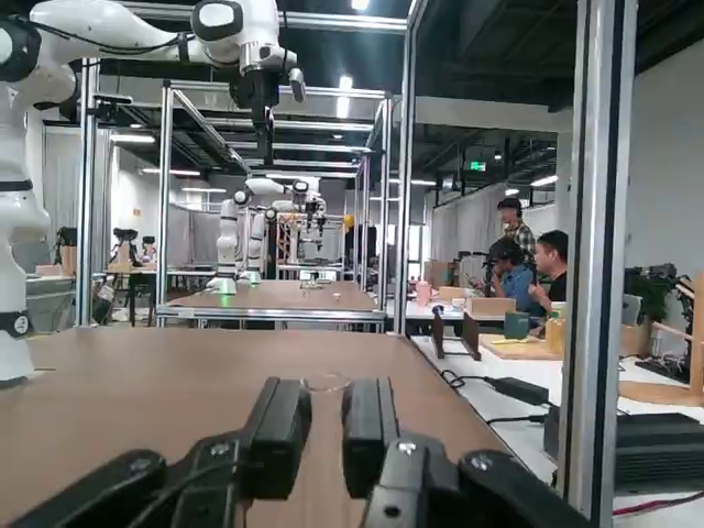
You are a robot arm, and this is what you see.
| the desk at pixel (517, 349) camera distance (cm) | 137.6 |
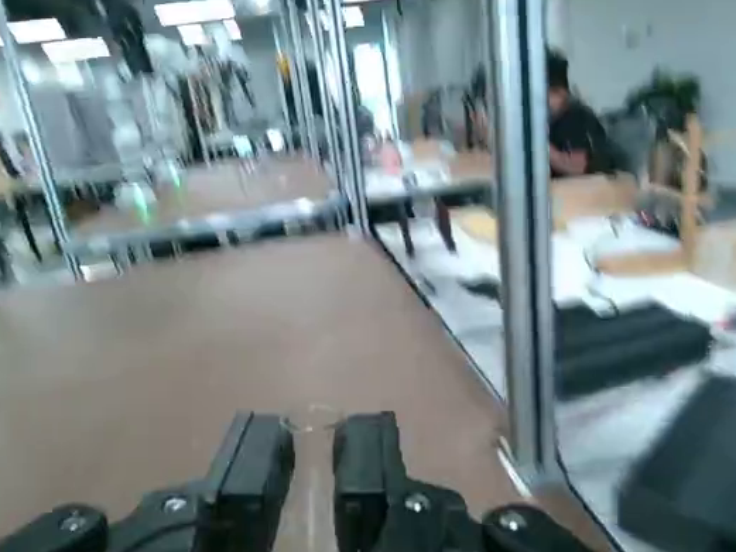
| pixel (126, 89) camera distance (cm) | 274.2 |
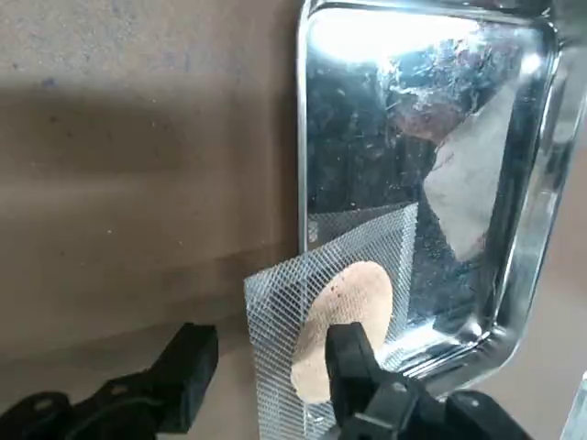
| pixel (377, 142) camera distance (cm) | 18.3 |
